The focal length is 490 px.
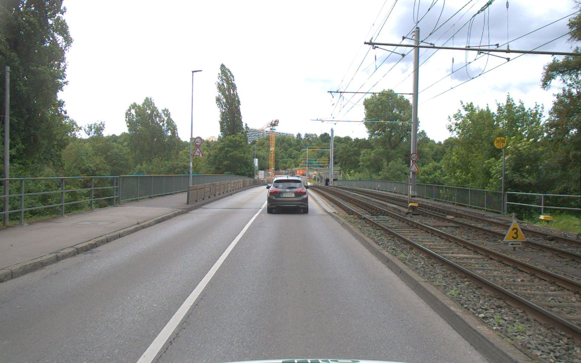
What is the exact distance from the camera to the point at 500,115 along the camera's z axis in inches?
1101

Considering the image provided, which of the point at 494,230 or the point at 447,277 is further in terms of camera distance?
the point at 494,230

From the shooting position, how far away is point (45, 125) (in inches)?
753

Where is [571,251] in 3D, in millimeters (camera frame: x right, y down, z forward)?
(6037, 1527, 10667)

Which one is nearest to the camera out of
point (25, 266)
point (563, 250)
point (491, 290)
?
point (491, 290)

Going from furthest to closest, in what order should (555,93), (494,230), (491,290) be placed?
(555,93), (494,230), (491,290)

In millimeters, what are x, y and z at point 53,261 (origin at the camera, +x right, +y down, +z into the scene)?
(-4387, 1434, 8865)

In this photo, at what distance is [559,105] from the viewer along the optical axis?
22.1 meters

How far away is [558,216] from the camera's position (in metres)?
18.1

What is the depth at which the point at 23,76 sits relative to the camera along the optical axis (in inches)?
686

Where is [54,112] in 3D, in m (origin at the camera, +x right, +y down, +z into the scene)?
(-9.80, -2.54, 19.93)

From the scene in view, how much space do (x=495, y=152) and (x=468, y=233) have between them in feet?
40.5

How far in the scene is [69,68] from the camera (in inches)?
807

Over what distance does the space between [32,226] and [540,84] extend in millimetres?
20541

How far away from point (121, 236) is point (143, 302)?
681 cm

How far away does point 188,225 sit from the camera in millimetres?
15662

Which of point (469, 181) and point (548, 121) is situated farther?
point (469, 181)

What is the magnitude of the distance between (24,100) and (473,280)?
55.9 ft

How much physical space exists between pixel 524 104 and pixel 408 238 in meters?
15.7

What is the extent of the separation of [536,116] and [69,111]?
78.2 ft

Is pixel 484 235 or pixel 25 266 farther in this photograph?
pixel 484 235

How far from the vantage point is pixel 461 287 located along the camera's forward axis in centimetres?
709

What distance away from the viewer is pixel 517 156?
2206 cm
